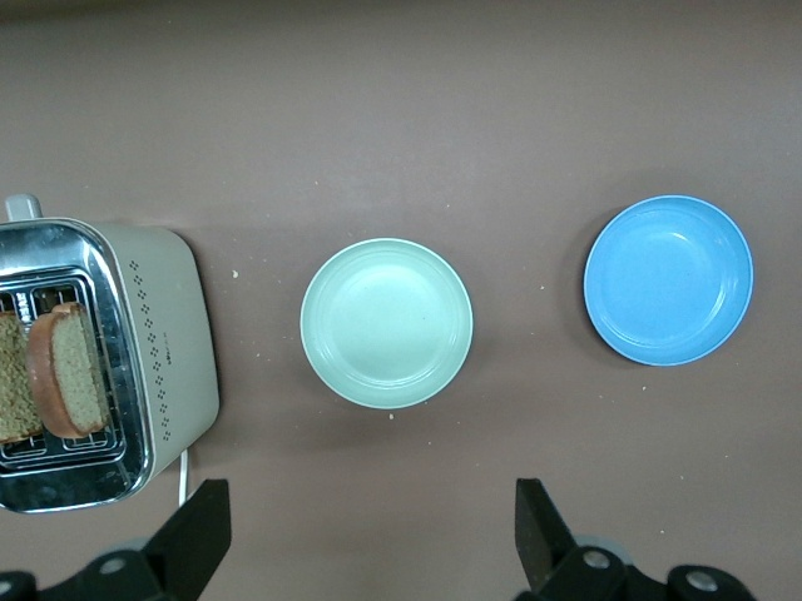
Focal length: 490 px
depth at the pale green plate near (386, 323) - 579 mm
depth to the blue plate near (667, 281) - 574 mm
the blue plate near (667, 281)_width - 197 mm
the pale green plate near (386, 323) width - 200 mm
